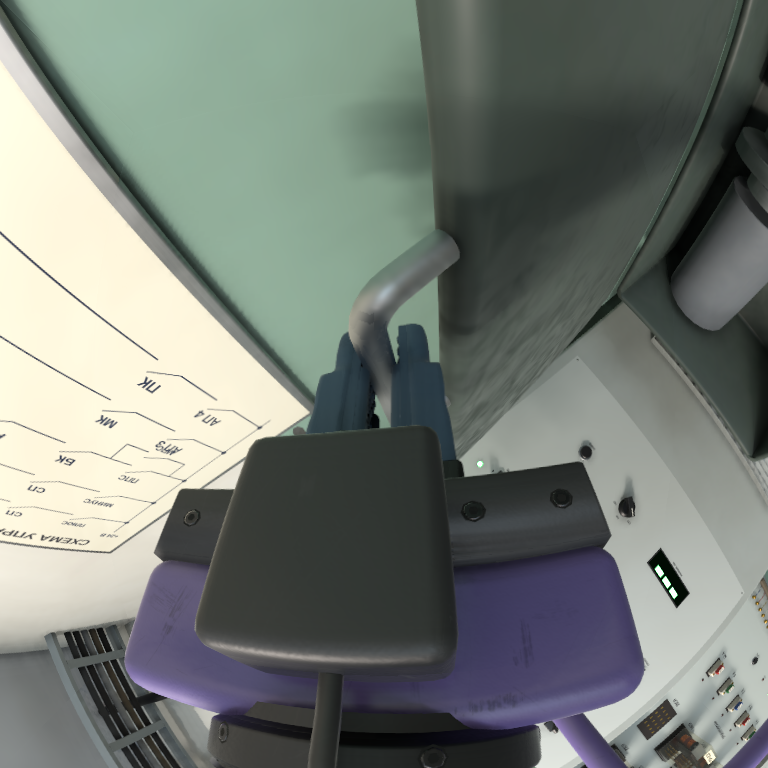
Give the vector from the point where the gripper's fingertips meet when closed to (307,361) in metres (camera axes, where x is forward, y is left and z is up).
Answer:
(0.282, 0.093, 0.015)

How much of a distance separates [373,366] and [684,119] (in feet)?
1.115

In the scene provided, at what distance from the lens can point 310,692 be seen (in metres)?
0.042

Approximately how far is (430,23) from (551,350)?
16.21 inches

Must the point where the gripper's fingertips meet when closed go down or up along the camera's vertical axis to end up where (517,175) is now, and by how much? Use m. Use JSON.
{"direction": "up", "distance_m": 0.046}

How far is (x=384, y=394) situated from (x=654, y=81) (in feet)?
0.660

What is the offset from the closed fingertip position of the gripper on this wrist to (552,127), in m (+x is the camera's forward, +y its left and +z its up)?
(-0.077, -0.047, 0.061)

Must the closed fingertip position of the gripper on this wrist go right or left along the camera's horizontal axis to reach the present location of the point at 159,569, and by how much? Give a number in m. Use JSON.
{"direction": "left", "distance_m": 0.048}

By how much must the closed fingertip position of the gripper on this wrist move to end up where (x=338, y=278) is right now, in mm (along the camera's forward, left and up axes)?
(199, 46, 92)

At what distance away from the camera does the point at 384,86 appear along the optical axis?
0.209 metres

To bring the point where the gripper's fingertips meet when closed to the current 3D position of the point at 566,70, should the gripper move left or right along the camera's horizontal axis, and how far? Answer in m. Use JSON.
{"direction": "right", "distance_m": 0.047}

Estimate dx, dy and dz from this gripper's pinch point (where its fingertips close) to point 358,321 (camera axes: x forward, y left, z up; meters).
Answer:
(-0.053, 0.008, 0.006)

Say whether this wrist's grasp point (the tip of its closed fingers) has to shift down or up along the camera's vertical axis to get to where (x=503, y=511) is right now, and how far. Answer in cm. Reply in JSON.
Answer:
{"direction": "down", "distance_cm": 3.6}

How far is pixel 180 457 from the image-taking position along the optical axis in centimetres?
40.8

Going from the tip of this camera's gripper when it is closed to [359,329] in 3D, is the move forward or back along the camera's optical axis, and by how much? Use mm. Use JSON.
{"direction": "back", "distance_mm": 52}

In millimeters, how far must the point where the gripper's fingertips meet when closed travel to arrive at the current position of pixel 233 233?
176

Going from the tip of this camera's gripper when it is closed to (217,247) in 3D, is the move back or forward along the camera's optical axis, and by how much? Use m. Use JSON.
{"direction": "forward", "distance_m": 0.090}

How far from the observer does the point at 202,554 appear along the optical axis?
6.5 centimetres

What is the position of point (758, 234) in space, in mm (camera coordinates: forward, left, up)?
(282, -497, 198)

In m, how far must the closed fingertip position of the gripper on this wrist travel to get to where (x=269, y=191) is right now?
0.172
